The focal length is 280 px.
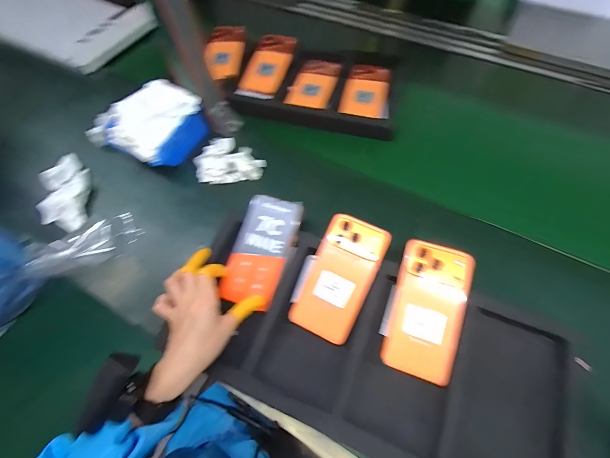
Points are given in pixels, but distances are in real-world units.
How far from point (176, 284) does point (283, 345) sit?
0.155 m

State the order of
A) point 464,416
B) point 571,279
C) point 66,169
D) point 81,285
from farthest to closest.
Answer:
point 66,169 > point 81,285 > point 571,279 > point 464,416

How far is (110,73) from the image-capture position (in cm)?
66.2

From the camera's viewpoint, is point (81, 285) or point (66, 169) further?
point (66, 169)

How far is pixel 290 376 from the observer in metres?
0.346

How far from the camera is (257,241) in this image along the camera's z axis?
41.1cm

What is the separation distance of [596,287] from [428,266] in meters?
0.195

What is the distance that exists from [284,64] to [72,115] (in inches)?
19.59

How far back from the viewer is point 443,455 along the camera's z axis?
1.002 feet

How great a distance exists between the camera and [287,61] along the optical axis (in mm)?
596

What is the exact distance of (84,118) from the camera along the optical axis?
673mm

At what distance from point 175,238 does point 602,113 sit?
1.435 meters

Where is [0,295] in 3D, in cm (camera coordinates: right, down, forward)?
(-69.3, 15.0, 64.6)

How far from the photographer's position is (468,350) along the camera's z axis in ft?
1.115

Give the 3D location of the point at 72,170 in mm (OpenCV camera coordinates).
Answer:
(-420, -106, 513)

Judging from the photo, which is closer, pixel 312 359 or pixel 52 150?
pixel 312 359

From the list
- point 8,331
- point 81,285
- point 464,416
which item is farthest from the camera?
point 8,331

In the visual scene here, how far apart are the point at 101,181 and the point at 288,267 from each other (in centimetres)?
40.1

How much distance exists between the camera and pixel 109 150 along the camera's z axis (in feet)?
1.792

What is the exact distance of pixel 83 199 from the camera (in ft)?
1.581

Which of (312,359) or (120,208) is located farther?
(120,208)

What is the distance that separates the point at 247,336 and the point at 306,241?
15.1 centimetres

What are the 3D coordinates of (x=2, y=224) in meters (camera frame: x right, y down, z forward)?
(-0.674, -0.009, 0.633)
